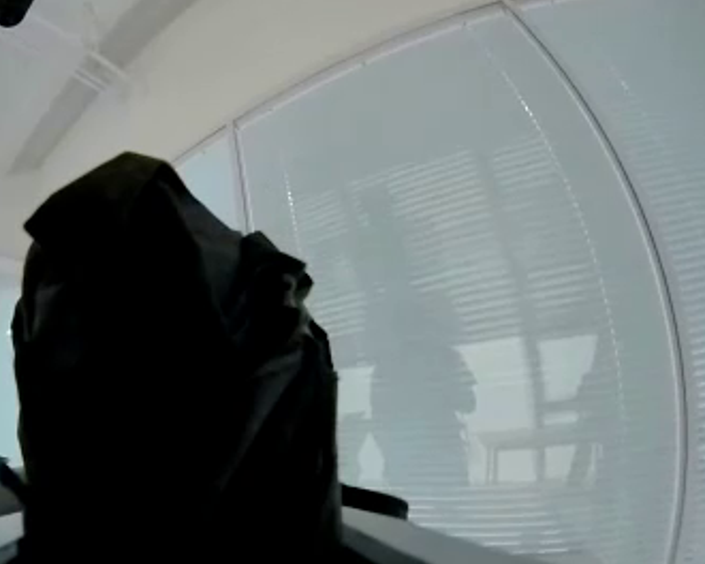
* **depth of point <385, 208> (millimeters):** 1024
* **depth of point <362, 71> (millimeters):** 1179
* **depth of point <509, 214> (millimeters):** 915
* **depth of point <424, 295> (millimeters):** 929
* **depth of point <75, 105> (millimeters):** 1730
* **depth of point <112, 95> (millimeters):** 1809
